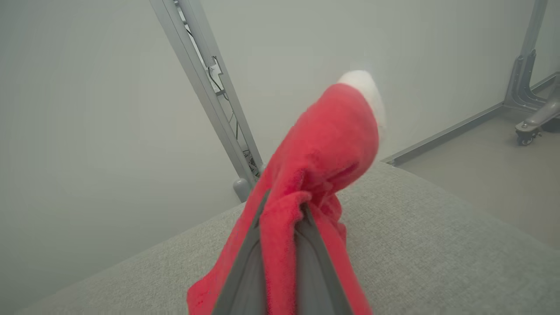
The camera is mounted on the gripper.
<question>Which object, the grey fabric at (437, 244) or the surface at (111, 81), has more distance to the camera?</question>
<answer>surface at (111, 81)</answer>
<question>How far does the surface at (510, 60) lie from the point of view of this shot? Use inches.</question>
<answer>25.7</answer>
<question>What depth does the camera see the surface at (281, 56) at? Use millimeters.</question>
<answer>436</answer>
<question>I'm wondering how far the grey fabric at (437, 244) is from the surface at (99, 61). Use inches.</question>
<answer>19.7</answer>
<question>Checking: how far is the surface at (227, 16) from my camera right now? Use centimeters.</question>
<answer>37.4</answer>
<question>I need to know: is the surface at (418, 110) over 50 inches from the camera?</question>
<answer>no</answer>
